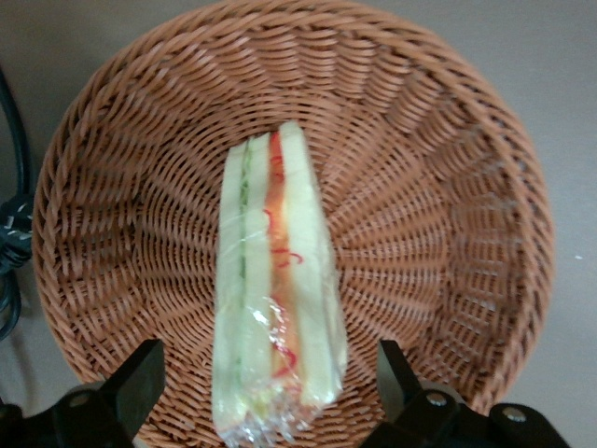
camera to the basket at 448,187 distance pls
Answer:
0.222 metres
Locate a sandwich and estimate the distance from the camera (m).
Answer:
275,299, 0.151 metres
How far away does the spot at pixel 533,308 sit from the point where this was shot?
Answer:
0.196 metres
